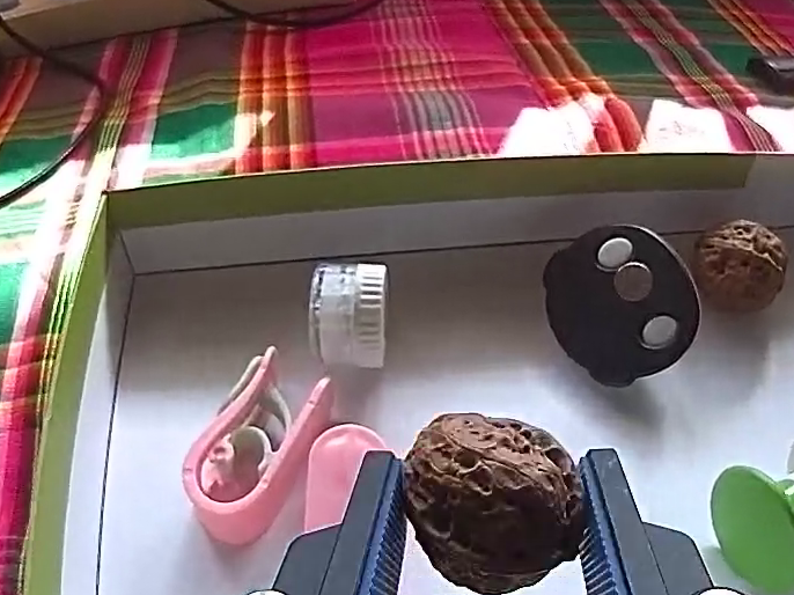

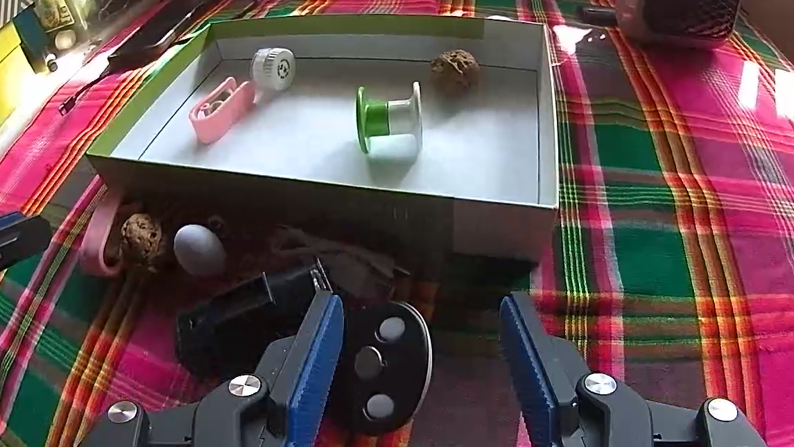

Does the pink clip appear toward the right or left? Left.
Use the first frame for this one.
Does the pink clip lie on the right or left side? Left.
